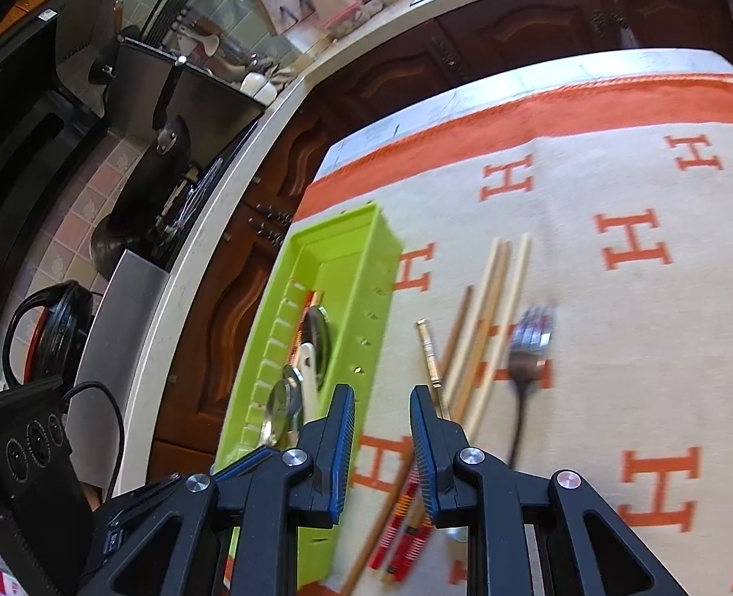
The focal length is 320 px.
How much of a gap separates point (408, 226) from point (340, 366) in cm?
16.4

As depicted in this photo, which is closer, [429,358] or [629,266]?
[629,266]

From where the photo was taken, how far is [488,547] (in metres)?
0.045

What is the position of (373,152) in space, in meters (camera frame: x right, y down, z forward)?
(0.009, -0.215, 0.441)

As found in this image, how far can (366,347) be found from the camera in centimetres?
25.1

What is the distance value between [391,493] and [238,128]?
3.069ft

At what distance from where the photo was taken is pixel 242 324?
549 mm

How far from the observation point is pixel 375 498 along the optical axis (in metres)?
0.200

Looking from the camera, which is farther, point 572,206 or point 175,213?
point 175,213

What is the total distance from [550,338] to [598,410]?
0.057 meters

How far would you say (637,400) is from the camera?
12.5cm

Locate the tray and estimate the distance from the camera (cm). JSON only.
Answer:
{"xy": [387, 252], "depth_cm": 28.6}

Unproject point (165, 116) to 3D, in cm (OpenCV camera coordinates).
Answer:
(-43.7, -39.7, 51.2)

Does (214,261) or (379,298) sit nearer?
(379,298)

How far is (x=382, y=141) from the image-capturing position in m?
0.455

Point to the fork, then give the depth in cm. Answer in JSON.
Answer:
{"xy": [531, 336], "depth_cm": 18.2}

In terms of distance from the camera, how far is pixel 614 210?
7.12 inches

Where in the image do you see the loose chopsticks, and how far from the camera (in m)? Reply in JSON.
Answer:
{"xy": [497, 294], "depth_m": 0.218}

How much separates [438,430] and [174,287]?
0.483 metres

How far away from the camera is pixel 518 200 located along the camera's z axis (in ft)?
0.798
